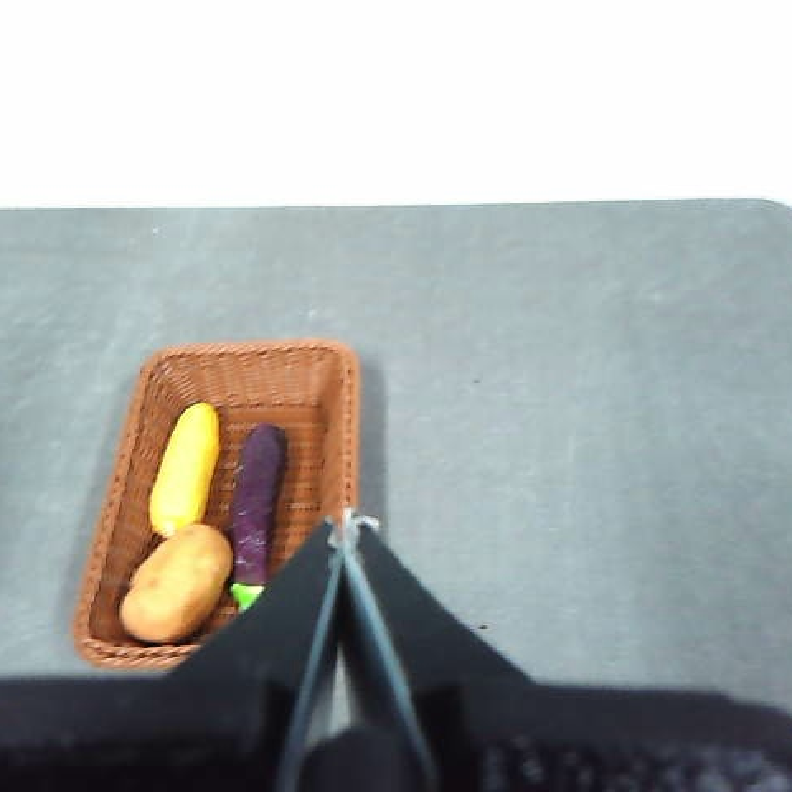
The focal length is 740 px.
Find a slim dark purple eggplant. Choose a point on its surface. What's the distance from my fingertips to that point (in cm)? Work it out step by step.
Where the fingertips would meet: pixel (350, 537), depth ≈ 13.4 cm
Slim dark purple eggplant: pixel (263, 457), depth ≈ 59.6 cm
Forward = object depth - fingertip depth = 59.6 - 13.4 = 46.2 cm
Right of the fingertips ≈ -7.1 cm
Down from the fingertips ≈ 2.6 cm
Distance = √(forward² + right² + down²) = √(46.2² + (-7.1)² + 2.6²) = 46.8 cm
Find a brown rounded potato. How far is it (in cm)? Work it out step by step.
Pixel: (175, 589)
Edges: (131, 634), (226, 538)
Span in the image = √((226 - 131)² + (634 - 538)²) = 135 px
Actual span ≈ 9.0 cm
Distance = focal length × actual span / span in the image = 740 × 9.0 / 135 = 49.3 cm
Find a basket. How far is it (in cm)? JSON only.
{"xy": [299, 386], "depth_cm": 67.4}
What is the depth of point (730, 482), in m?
0.612
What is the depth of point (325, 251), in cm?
82.7
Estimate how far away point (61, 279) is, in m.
0.817
